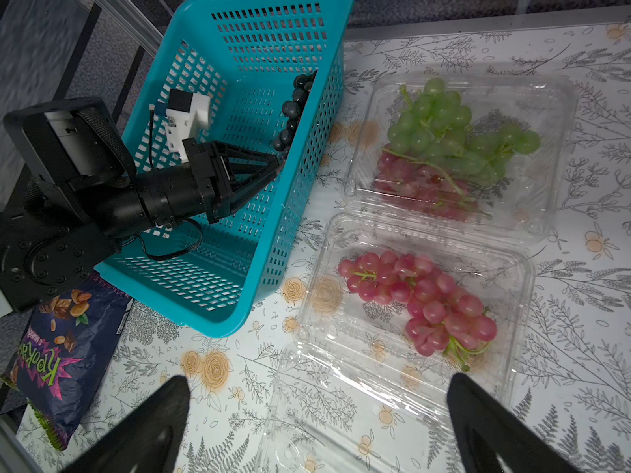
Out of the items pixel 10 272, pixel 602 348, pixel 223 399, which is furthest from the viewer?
pixel 223 399

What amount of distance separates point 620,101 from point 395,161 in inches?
8.38

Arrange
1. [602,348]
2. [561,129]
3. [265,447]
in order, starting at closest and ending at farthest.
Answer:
[602,348] < [561,129] < [265,447]

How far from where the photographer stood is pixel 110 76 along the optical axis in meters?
0.52

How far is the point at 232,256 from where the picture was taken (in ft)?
1.20

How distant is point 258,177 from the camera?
0.32 m

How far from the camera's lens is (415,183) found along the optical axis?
253 millimetres

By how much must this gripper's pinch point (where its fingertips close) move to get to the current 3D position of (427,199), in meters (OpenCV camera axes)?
(0.103, -0.083, 0.151)

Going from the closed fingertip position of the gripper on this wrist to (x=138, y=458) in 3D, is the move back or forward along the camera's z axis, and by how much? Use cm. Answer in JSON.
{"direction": "back", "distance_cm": 2.3}

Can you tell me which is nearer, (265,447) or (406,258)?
(406,258)

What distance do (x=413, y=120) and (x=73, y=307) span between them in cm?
51.7

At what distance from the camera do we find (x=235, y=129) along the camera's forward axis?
1.389 ft

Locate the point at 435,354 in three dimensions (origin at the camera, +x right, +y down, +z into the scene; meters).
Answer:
(0.117, 0.107, 0.257)

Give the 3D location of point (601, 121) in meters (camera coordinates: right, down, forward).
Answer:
(0.271, -0.102, 0.252)

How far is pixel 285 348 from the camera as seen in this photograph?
1.025ft

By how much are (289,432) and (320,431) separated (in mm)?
37

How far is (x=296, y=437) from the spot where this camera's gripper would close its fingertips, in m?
0.24

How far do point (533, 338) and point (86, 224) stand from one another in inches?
15.88

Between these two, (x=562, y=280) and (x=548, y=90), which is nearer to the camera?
(x=562, y=280)

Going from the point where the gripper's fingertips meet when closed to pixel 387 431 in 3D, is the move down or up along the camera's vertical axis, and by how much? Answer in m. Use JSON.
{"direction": "down", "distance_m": 0.126}

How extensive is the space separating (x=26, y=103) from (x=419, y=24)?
0.61m

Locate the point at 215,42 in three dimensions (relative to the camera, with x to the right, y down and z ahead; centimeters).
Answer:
(-14.7, -26.6, 39.2)

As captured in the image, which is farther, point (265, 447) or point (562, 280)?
point (265, 447)

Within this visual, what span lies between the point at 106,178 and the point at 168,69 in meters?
0.20

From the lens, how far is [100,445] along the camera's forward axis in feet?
0.21

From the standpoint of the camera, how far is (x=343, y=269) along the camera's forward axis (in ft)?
0.93

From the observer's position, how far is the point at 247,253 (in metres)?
0.36
